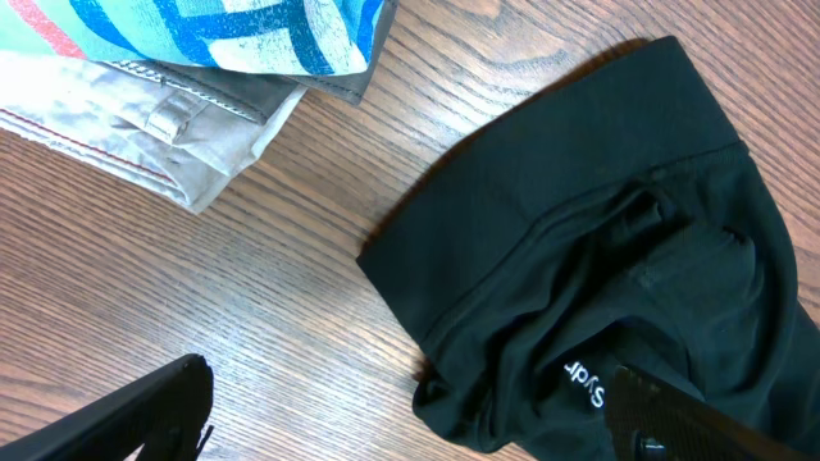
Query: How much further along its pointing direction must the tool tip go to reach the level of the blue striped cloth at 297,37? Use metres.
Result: 0.056
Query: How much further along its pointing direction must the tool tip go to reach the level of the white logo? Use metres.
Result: 0.081
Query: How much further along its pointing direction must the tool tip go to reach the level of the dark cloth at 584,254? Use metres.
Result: 0.116
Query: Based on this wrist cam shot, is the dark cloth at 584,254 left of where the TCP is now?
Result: nope
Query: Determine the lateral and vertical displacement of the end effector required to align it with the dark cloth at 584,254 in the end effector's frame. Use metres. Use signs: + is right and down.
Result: 0.089, 0.032
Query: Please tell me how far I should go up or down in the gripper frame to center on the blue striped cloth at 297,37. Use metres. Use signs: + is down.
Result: -0.070
